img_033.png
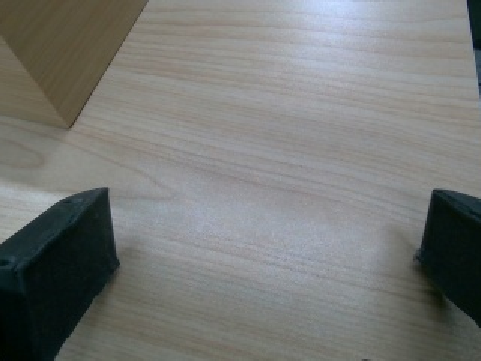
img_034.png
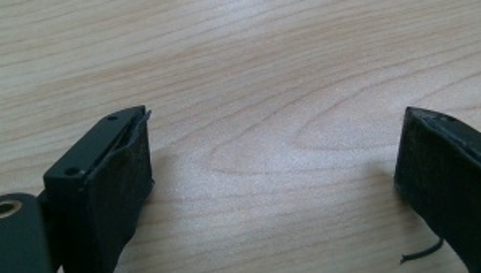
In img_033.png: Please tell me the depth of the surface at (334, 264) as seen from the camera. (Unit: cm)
approximately 9.7 centimetres
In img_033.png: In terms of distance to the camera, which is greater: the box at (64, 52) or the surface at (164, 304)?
the box at (64, 52)
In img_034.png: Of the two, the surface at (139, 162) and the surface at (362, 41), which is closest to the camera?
the surface at (139, 162)
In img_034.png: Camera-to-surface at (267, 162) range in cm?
approximately 11.2 centimetres
